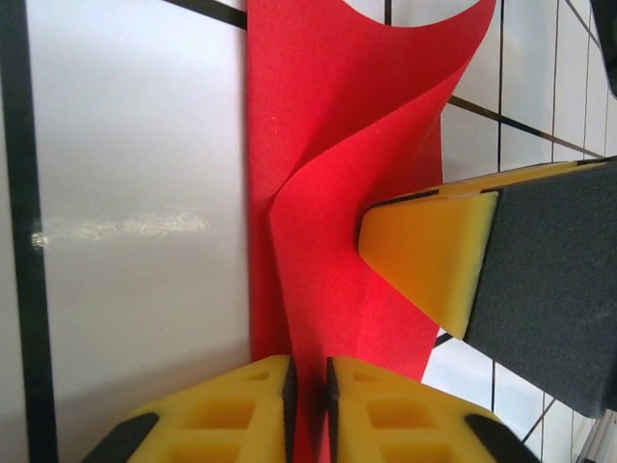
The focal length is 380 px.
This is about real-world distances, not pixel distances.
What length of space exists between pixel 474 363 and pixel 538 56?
0.189 metres

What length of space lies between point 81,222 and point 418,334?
11.4 centimetres

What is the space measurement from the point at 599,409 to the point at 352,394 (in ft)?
0.179

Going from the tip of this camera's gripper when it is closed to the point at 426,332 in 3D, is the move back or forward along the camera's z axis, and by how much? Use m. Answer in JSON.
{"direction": "forward", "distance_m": 0.047}

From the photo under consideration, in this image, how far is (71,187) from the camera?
0.064m

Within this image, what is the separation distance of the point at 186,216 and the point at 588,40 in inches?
15.55

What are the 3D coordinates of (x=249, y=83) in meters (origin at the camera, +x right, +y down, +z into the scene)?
(-0.013, -0.034, 0.087)

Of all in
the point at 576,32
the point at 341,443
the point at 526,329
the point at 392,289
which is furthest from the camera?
the point at 576,32

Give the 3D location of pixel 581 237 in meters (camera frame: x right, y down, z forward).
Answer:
(0.057, 0.001, 0.078)

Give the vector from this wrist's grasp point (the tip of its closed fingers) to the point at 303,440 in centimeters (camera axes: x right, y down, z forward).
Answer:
(-0.2, 1.8, 0.1)

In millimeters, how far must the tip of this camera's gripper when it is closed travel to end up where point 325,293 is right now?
21

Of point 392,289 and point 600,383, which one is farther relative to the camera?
point 392,289

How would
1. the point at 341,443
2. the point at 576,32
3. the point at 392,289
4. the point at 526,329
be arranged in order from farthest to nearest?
the point at 576,32 → the point at 392,289 → the point at 526,329 → the point at 341,443

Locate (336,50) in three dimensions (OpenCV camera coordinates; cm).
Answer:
(0.8, -5.1, 10.6)

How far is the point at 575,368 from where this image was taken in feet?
0.263

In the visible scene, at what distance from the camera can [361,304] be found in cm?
11.7

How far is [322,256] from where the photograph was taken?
104 millimetres

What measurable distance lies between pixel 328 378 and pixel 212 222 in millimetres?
45

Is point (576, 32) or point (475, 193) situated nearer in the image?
point (475, 193)

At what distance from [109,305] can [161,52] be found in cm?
4.9

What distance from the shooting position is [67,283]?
2.54 inches

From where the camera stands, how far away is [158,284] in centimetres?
7.6

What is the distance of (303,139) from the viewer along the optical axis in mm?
99

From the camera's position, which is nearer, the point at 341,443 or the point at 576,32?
the point at 341,443

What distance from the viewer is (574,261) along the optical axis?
0.078m

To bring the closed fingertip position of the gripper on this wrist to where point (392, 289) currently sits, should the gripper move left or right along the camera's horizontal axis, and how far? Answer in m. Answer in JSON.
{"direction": "right", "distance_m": 0.027}

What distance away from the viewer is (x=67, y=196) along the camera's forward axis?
64mm
